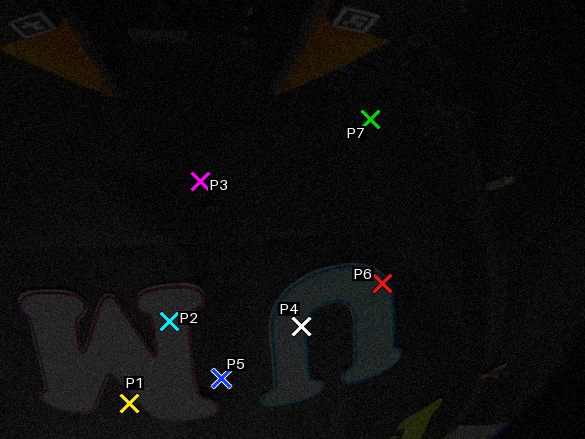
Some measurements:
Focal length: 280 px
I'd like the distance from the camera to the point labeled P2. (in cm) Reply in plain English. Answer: Judging by eye, the point labeled P2 is 40.3 centimeters from the camera.
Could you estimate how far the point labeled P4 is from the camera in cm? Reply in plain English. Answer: The estimated depth of the point labeled P4 from the camera is 48.6 centimeters.
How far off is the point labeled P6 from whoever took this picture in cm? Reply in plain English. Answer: Along the camera's viewing axis, the point labeled P6 is 56.5 centimeters out.
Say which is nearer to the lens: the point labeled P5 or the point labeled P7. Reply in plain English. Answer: Out of the point labeled P5 and the point labeled P7, closest to the camera is the point labeled P5.
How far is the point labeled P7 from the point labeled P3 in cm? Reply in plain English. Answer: The point labeled P7 and the point labeled P3 are 45.2 centimeters apart.
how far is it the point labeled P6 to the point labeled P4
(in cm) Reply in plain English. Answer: The direct distance between the point labeled P6 and the point labeled P4 works out to 19.9 centimeters.
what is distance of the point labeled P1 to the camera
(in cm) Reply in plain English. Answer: The distance from the camera to the point labeled P1 comes out to 34.4 centimeters.
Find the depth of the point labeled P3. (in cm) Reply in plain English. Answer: The point labeled P3 has a depth from the camera of 46.5 centimeters.
